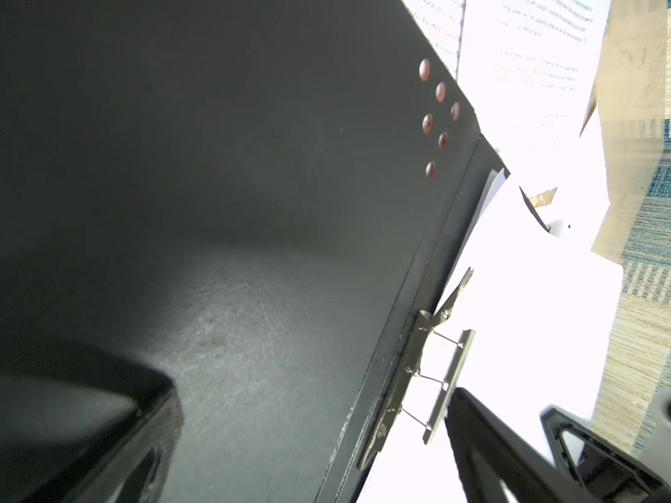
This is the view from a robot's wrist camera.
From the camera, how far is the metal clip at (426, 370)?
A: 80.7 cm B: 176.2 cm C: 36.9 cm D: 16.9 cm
D
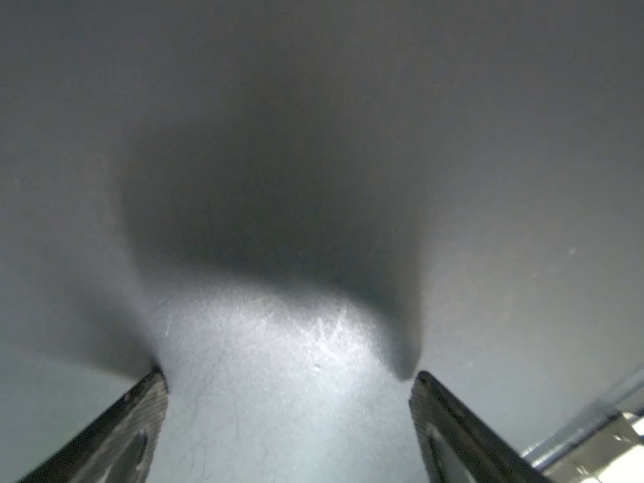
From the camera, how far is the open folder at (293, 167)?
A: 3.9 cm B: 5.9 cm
B
